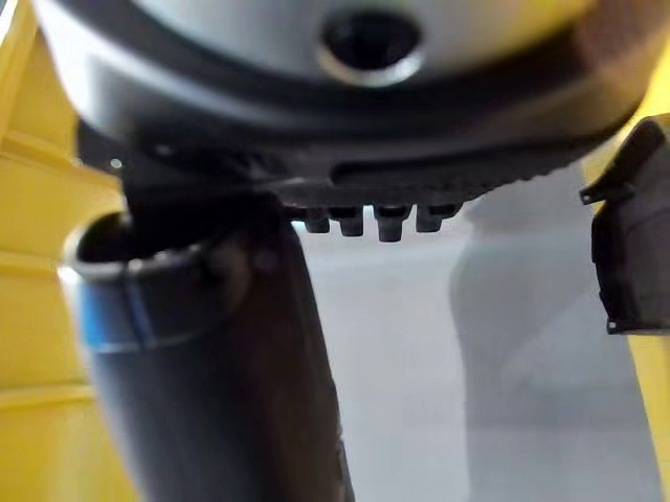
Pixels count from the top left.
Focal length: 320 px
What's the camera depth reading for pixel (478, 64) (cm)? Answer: 7.5
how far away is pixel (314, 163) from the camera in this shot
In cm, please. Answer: 8.9
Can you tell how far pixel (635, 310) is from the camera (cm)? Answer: 9.8
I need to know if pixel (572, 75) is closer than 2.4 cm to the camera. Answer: Nope.
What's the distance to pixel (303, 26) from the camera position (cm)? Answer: 7.4
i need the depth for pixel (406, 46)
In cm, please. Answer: 7.7
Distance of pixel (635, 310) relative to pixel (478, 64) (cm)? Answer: 8.8
